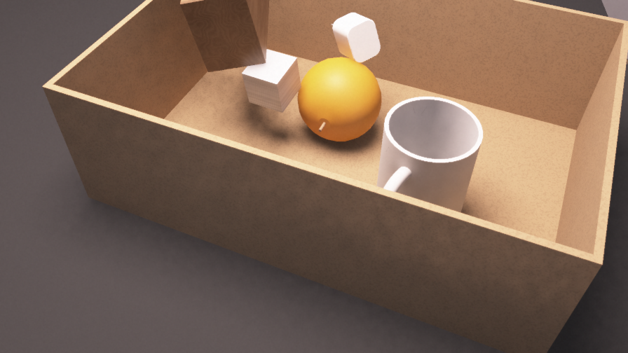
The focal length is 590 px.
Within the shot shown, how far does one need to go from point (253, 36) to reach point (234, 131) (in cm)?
11.7

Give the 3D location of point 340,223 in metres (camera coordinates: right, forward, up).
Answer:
(0.018, 0.386, -0.031)

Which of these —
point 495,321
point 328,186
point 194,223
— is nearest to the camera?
point 328,186

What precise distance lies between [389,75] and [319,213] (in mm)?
267

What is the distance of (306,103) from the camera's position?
0.512 m

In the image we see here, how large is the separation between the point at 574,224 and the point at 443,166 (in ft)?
0.329

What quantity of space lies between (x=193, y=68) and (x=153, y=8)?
100 millimetres

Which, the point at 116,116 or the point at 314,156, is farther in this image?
the point at 314,156

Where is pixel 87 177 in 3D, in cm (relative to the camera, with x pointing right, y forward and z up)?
(-18.5, 48.3, -0.1)

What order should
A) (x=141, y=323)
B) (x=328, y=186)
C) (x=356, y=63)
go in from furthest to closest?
(x=356, y=63), (x=141, y=323), (x=328, y=186)

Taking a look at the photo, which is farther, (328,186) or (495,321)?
(495,321)

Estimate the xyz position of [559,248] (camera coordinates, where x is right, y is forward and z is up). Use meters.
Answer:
(0.135, 0.324, -0.040)

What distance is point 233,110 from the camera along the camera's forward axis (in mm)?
581

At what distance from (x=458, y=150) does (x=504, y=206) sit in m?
0.070

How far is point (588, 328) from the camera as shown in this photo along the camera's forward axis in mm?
424

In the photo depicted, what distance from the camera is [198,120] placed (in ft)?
1.871

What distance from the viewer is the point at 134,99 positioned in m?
0.518

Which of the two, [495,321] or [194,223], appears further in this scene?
[194,223]

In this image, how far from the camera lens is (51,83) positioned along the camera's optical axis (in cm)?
42.1

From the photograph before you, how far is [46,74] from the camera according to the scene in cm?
62.4

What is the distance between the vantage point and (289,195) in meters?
0.388

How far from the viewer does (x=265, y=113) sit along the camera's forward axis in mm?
578

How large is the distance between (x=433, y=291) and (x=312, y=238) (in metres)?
0.090
